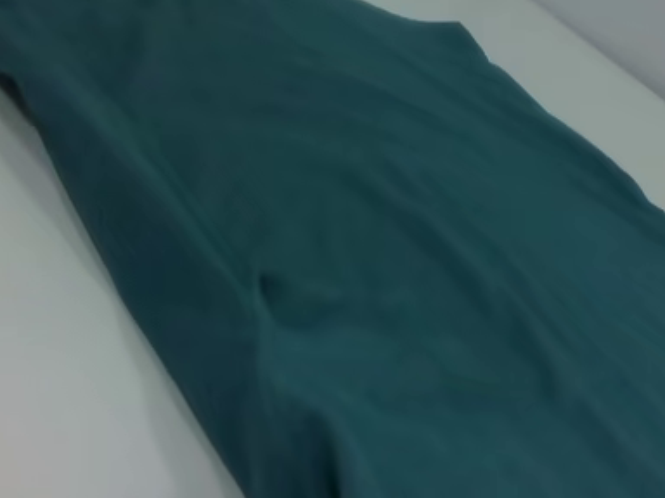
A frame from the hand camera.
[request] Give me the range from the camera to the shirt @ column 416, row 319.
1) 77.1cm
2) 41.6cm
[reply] 2
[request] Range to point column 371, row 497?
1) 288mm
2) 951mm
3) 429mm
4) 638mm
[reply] 1
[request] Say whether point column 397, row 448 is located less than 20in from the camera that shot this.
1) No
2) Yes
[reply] 2
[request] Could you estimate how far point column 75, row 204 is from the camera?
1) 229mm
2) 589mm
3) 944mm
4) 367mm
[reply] 4
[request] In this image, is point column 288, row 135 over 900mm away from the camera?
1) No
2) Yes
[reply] 1
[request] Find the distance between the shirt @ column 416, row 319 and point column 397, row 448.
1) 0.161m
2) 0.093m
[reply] 2
